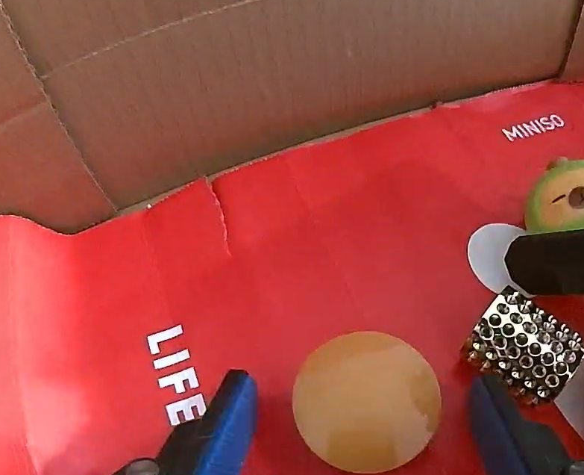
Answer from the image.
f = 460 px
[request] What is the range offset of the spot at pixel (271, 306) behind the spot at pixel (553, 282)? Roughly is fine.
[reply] 1 inch
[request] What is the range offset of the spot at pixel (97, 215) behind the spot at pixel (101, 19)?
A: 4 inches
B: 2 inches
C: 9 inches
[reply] B
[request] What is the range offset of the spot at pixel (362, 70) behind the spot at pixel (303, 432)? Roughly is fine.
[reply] 2 inches
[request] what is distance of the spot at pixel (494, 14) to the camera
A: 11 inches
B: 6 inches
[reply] B
